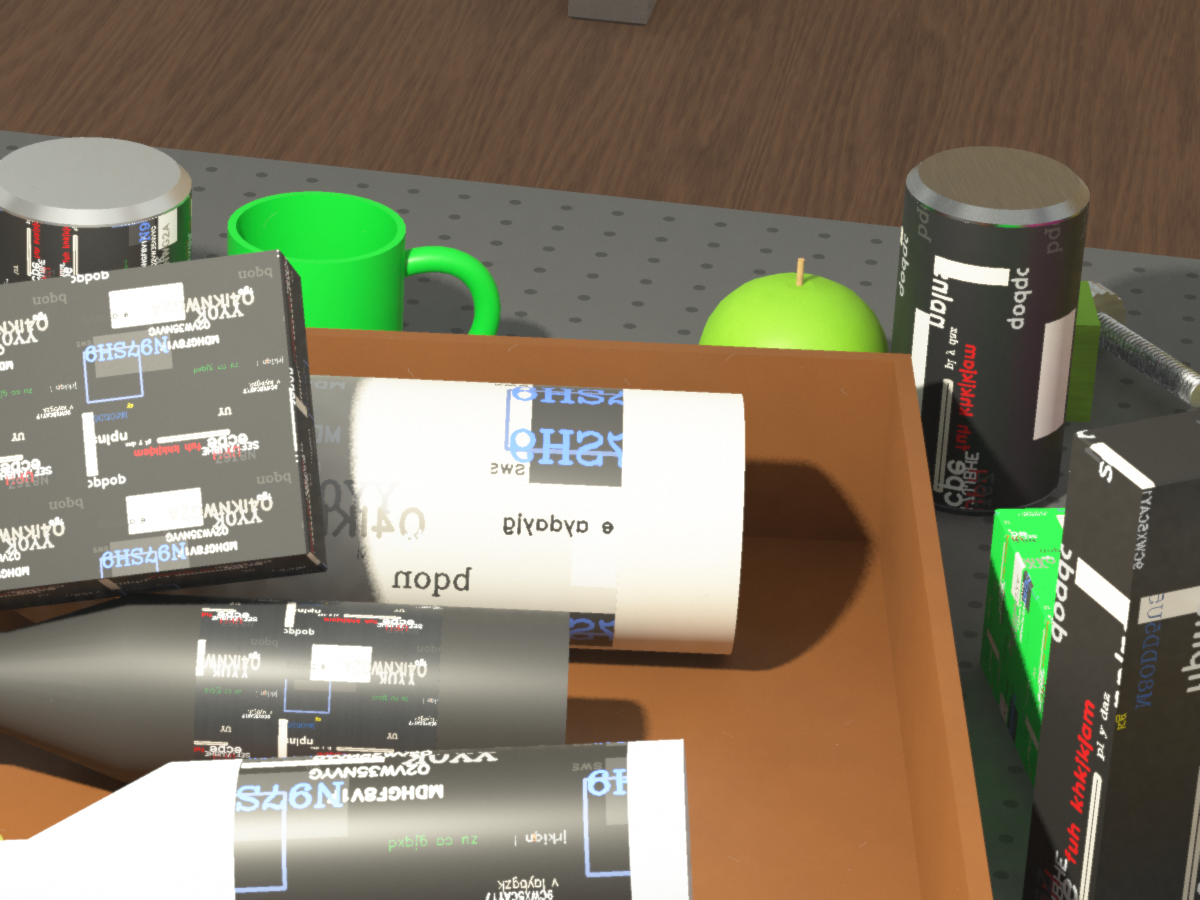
In terms of distance to the camera, which is greater: the surface at <909, 308> or the surface at <222, 823>?
(A) the surface at <222, 823>
(B) the surface at <909, 308>
(B)
Estimate, in the real 3D scene, the distance from the can at <990, 320> to the surface at <991, 599>.
(A) 0.03 m
(B) 0.06 m
(C) 0.24 m
(D) 0.12 m
(D)
I want to know how far the surface at <1061, 642> is from the surface at <331, 576>.
(A) 0.15 m
(B) 0.26 m
(C) 0.09 m
(D) 0.46 m
(B)
Is the surface at <798, 570> nearer the camera than the surface at <1061, 642> is?
(A) Yes
(B) No
(B)
What is the depth value of the can at <990, 320>?
(A) 0.79 m
(B) 1.50 m
(B)
camera to the surface at <331, 576> distance pls
(A) 1.38 m
(B) 2.08 m
(A)
